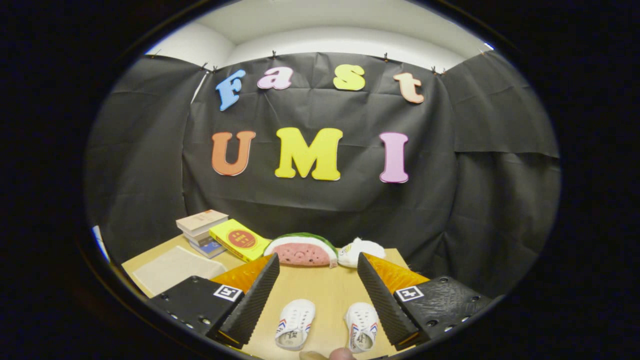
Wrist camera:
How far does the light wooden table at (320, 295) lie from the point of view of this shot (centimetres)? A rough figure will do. 39 cm
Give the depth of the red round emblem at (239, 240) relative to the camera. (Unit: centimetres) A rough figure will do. 59 cm
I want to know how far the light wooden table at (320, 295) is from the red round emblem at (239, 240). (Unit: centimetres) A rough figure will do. 43 cm
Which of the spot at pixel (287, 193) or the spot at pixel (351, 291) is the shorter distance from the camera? the spot at pixel (351, 291)
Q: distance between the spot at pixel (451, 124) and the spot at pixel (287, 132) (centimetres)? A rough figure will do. 102 cm
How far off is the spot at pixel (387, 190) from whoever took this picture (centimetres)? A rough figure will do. 82 cm
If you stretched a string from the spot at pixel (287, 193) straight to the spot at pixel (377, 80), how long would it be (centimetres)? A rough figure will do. 98 cm
